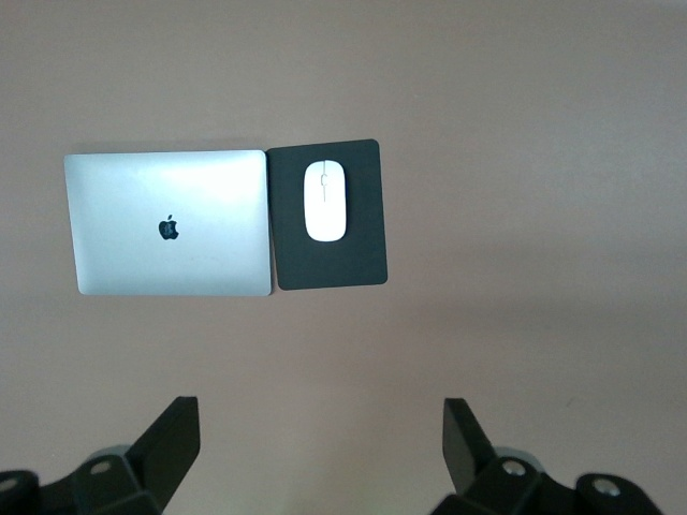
Query: one word, left or right: which side of the closed silver laptop is the white mouse on in the picture?
Result: right
Query: Is the white mouse less than 1 in wide? Return a boolean.
Result: false
